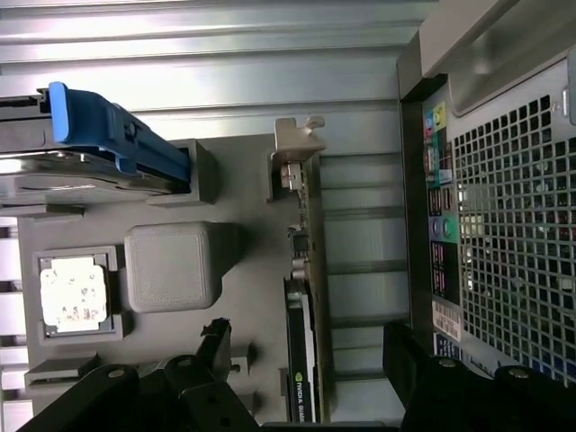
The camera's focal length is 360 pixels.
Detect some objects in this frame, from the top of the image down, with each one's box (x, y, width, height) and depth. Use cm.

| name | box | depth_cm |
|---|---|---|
| hard drive with blue handle | [0, 83, 192, 123] | 10.5 |
| grey parts tray | [19, 134, 281, 288] | 25.6 |
| grey plastic box | [125, 221, 114, 92] | 11.4 |

